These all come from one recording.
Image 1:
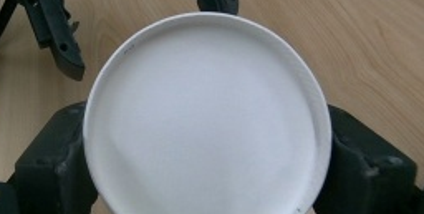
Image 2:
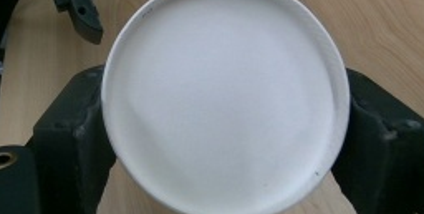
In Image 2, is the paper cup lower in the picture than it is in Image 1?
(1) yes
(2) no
2
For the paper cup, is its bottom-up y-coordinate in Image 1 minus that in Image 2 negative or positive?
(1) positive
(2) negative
2
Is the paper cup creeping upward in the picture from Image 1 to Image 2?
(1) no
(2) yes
2
